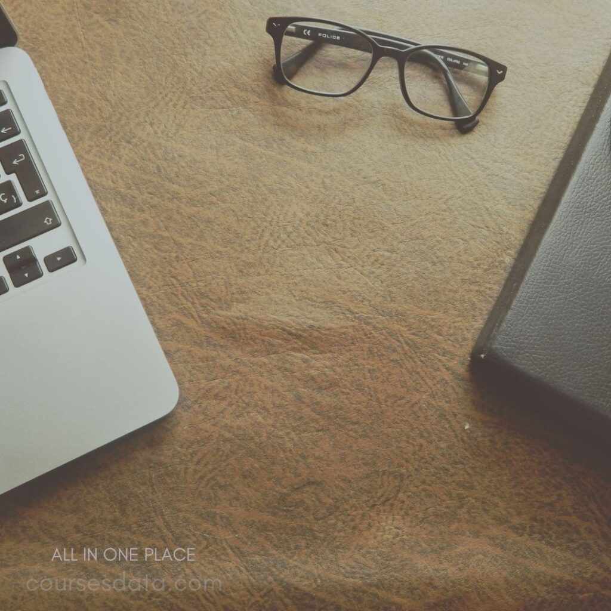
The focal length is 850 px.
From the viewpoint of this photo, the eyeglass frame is 48.9cm away.
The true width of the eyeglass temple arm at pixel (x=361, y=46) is 1.4cm.
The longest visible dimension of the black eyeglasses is 13.0cm.
